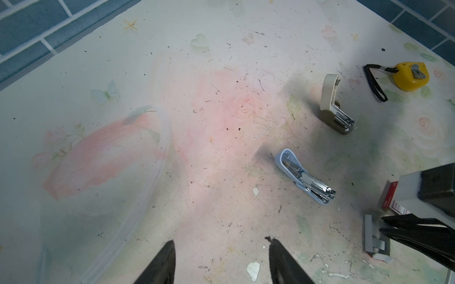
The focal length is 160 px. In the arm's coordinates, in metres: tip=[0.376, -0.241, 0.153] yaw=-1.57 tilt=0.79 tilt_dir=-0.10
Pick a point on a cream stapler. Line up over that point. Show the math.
Cream stapler: pixel (330, 98)
Spot straight below the gripper: (209, 226)
Error right in the picture ≈ 0.189 m
Error up in the picture ≈ 0.178 m
Picture right, in the arm's axes = (cos(yaw), sin(yaw)) = (cos(-1.57), sin(-1.57)) = (0.001, -1.000)
Picture up, in the arm's axes = (-sin(yaw), cos(yaw)) = (1.000, 0.001)
Move = error right · picture right + error up · picture up = 0.189 · (0.001, -1.000) + 0.178 · (1.000, 0.001) = (0.178, -0.189) m
Goal = tip + move = (0.376, -0.241) + (0.178, -0.189) = (0.554, -0.430) m
Length of the move = √(0.178² + (-0.189)²) = 0.260 m
Already lined up (within 0.02 m)? 0.260 ≥ 0.02, so no
